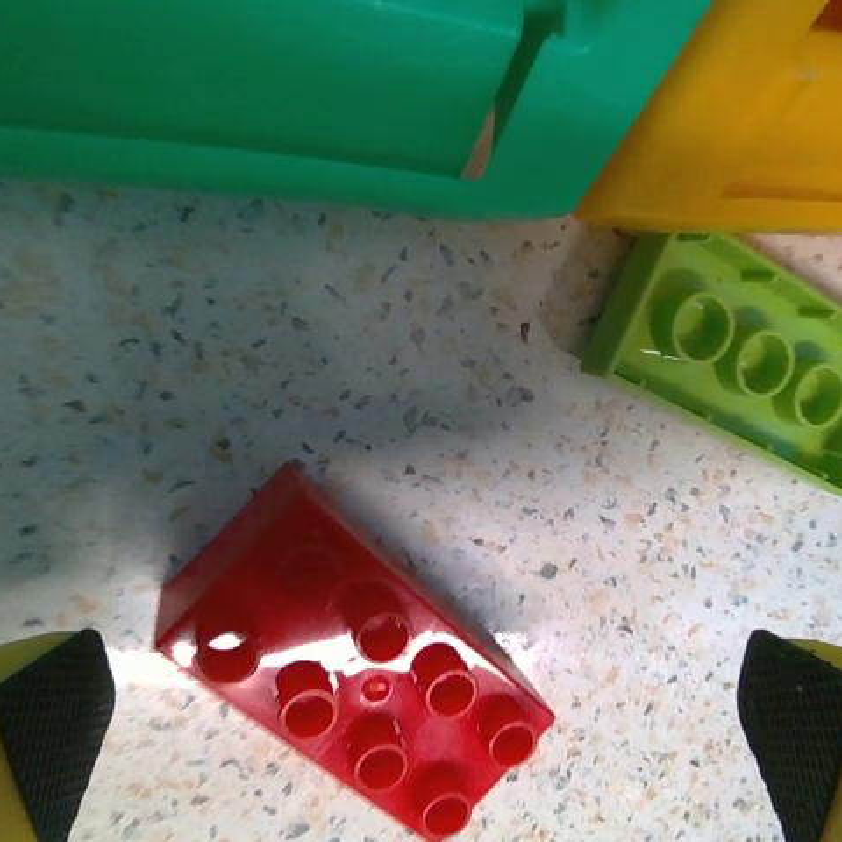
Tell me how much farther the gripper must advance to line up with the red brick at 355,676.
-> 1.1 cm
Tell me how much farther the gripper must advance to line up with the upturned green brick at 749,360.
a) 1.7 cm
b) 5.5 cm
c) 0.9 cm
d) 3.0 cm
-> b
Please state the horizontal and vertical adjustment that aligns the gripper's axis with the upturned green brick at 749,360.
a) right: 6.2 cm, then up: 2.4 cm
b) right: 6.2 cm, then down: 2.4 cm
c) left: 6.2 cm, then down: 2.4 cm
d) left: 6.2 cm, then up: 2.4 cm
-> a
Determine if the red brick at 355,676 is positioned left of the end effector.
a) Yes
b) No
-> a
